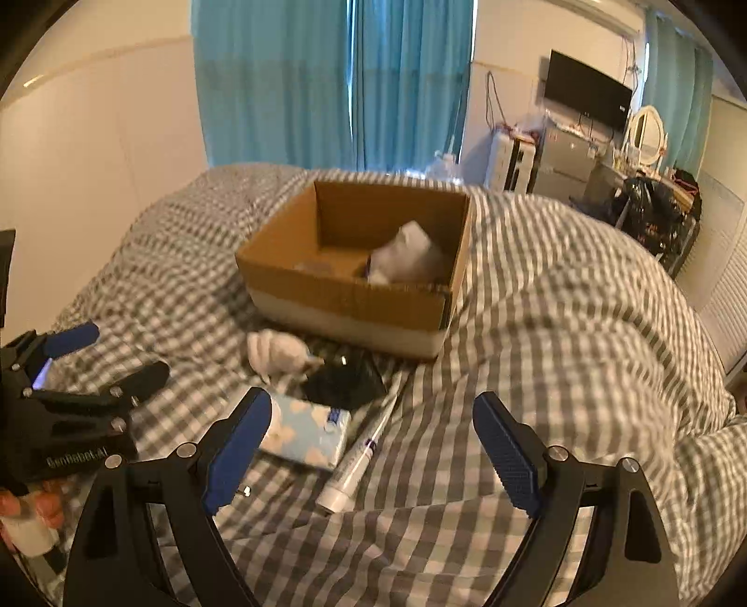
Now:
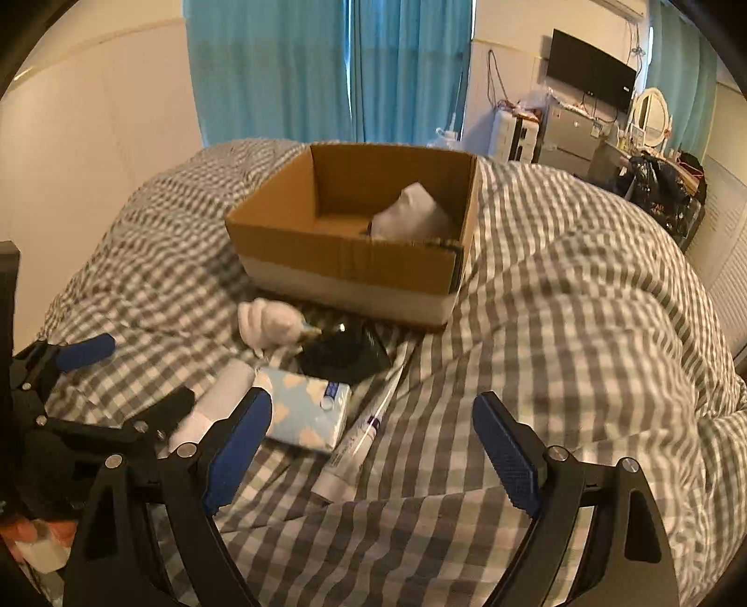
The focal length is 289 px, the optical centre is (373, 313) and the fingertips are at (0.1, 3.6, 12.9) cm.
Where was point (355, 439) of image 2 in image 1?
[354, 458]
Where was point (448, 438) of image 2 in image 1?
[434, 459]
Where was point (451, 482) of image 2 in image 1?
[436, 495]
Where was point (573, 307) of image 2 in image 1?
[552, 342]
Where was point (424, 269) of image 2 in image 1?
[418, 310]
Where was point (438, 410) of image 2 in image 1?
[427, 434]
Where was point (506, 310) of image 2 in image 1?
[492, 344]
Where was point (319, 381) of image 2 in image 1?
[322, 407]
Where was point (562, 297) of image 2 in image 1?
[543, 332]
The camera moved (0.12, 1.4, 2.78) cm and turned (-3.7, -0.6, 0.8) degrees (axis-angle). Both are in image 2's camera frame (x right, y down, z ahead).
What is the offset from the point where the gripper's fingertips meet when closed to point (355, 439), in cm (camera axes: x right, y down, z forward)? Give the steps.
Match in image 1: (354, 458)
Lens distortion: small
With the camera's turn undone = (354, 458) rotated by (3.7, 0.6, -0.8) degrees = (359, 435)
Shift in x = 359 - 355 = 4 px, too small to triangulate
Estimated depth ~ 17.4 cm
Right of the camera ~ -1.2 cm
Down from the camera ~ 8.2 cm
From the fingertips = (right, down, depth) - fingertips = (-1.2, 8.2, 17.4) - (0.1, 3.6, 12.9) = (-1.3, 4.6, 4.5) cm
Between the fingers? no
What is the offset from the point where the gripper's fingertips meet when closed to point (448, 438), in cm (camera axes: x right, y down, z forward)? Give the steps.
Match in image 1: (434, 459)
Lens distortion: too large to triangulate
Estimated depth ~ 15.1 cm
Right of the camera ~ 4.3 cm
Down from the camera ~ 7.2 cm
From the fingertips = (right, down, depth) - fingertips = (4.3, 7.2, 15.1) - (0.1, 3.6, 12.9) = (4.2, 3.6, 2.2) cm
Between the fingers? no
